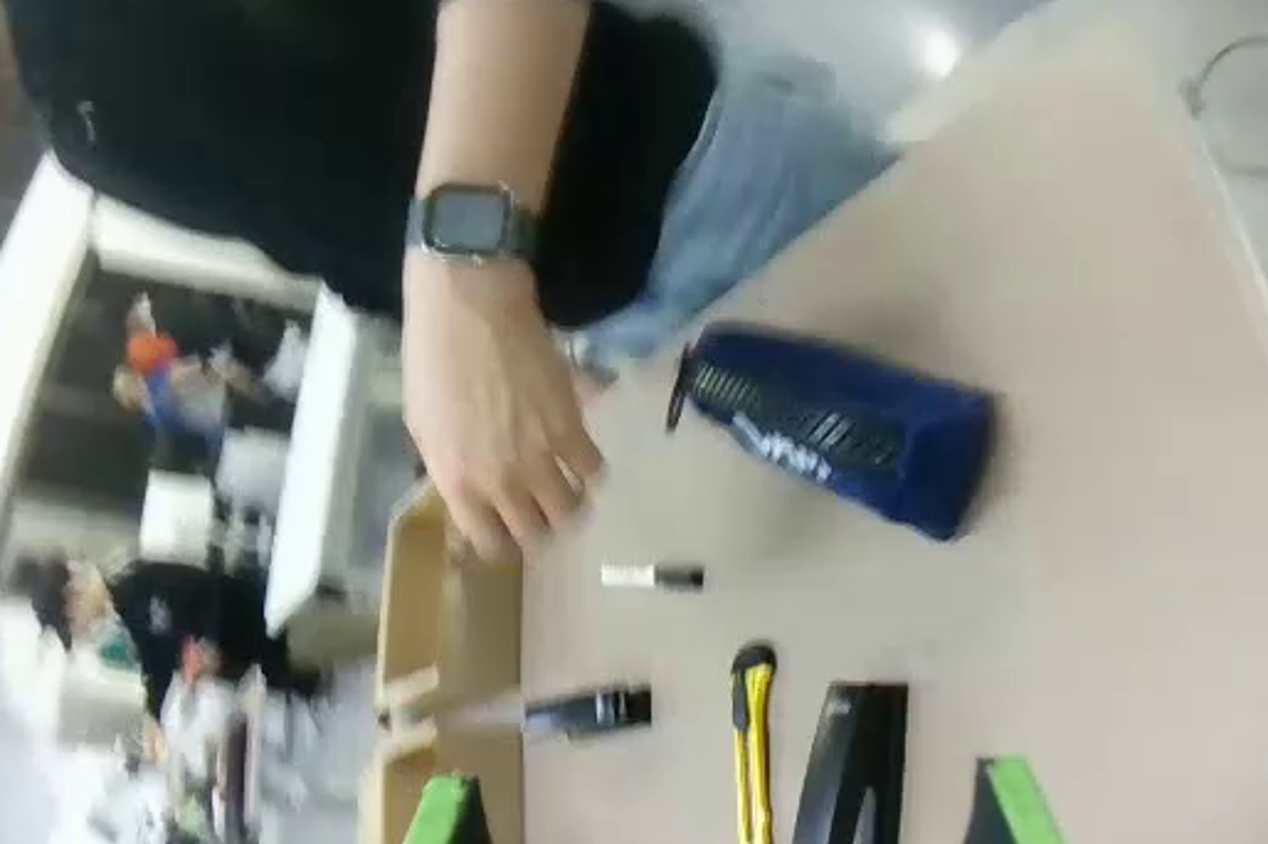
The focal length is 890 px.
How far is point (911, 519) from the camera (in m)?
0.430
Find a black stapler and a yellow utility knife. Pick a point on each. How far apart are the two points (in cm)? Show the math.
Black stapler: pixel (852, 800), depth ≈ 44.3 cm
Yellow utility knife: pixel (758, 660), depth ≈ 56.1 cm
Offset in the image plane ≈ 7.2 cm
Depth offset = 56.1 - 44.3 = 11.8 cm
Total distance = √(offset in the image plane² + depth offset²) = √(7.2² + 11.8²) = 13.8 cm
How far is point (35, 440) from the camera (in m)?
5.141
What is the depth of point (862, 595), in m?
0.504
